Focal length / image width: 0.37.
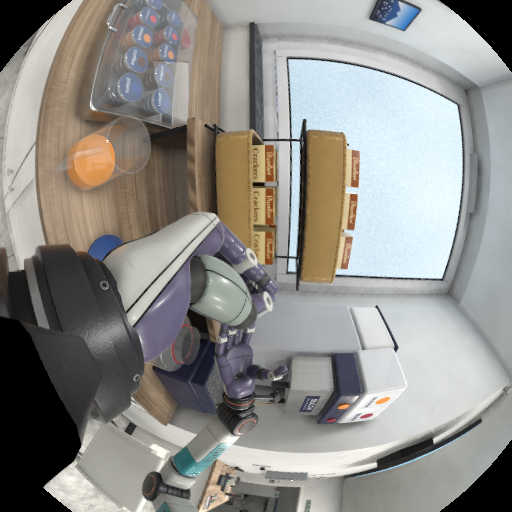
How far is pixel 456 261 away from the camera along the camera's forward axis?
92.3 cm

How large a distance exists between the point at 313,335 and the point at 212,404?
383 millimetres

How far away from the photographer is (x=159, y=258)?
6.4 centimetres

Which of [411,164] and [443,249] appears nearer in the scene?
[411,164]

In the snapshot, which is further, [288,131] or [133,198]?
[288,131]

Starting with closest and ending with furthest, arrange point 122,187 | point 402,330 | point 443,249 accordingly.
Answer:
point 122,187, point 402,330, point 443,249

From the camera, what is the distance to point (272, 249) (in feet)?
1.486

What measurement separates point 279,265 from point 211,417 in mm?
937

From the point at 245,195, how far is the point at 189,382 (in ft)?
1.557

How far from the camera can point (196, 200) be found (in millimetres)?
356

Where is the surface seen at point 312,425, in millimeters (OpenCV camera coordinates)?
(194, 583, 447)

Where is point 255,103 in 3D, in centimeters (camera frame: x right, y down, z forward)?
(-0.2, -70.7, 68.1)

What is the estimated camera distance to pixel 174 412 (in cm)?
48.3

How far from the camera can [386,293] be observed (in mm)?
1156

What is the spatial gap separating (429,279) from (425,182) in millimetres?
739

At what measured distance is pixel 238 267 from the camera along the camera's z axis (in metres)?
0.150

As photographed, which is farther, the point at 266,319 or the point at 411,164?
the point at 411,164

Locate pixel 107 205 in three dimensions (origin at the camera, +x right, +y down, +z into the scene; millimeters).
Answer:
(-293, -100, 285)

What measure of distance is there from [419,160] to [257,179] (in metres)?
1.192

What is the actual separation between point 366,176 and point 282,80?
0.759 metres

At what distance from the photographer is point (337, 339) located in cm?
51.8

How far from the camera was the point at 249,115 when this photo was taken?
2.331 ft

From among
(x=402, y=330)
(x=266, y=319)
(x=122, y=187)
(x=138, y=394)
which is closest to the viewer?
(x=122, y=187)
